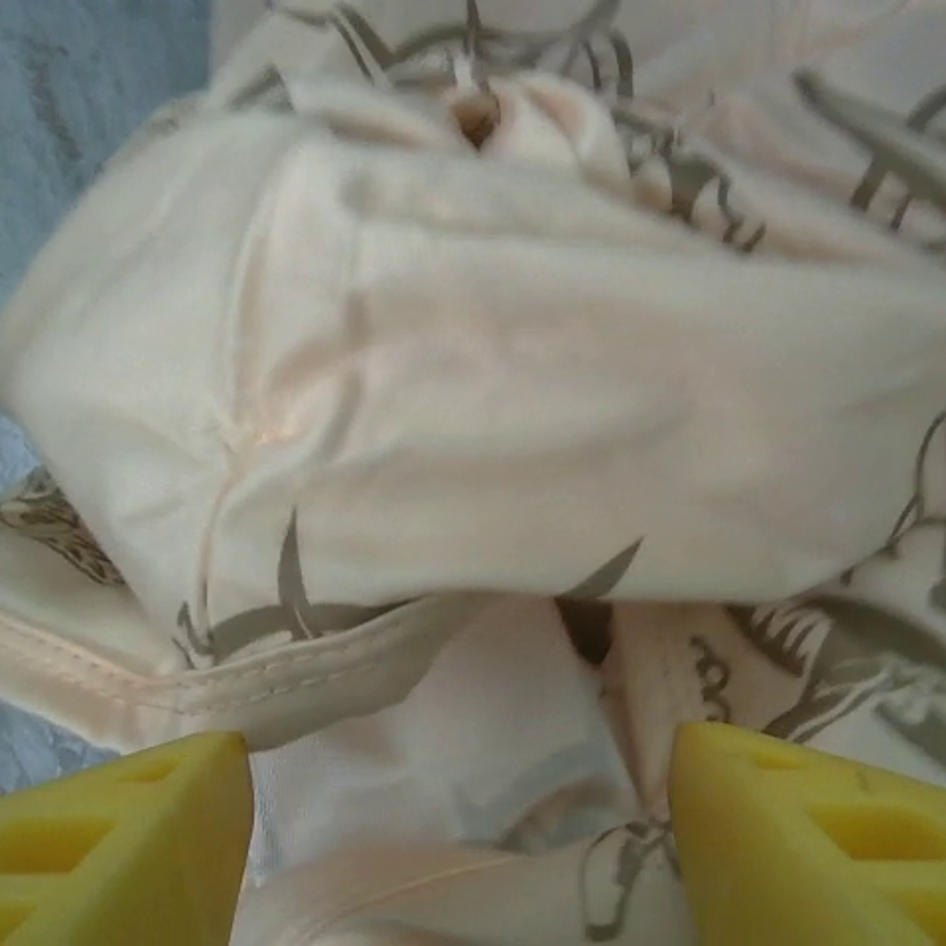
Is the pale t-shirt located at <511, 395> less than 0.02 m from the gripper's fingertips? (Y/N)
N
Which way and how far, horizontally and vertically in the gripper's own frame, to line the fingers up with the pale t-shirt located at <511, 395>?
right 0.006 m; up 0.039 m
